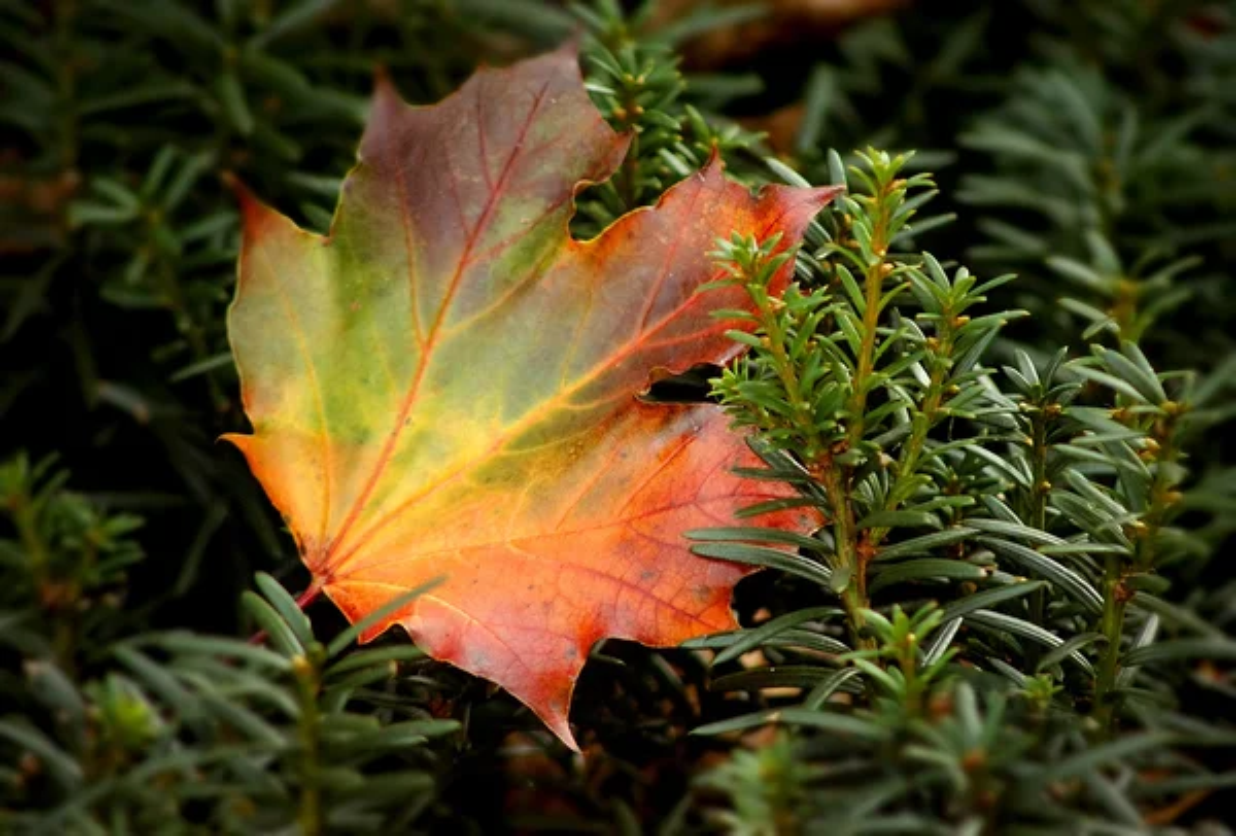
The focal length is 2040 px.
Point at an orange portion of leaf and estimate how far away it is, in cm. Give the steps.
Pixel: (501, 384)
Opposite edges: (452, 99), (569, 742)
Size in the image = √((569 − 452)² + (742 − 99)²) = 654 px
Actual size ≈ 12.2 cm
Depth = focal length × actual size ÷ size in the image = 2040 × 12.2 ÷ 654 = 38.1 cm
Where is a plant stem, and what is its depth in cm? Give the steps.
Pixel: (870, 318)
Opposite edges: (853, 445), (886, 184)
Size in the image = √((886 − 853)² + (445 − 184)²) = 263 px
Actual size ≈ 4.4 cm
Depth = focal length × actual size ÷ size in the image = 2040 × 4.4 ÷ 263 = 34.1 cm
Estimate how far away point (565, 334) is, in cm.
38.4
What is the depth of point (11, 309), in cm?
48.5
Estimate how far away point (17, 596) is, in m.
0.386
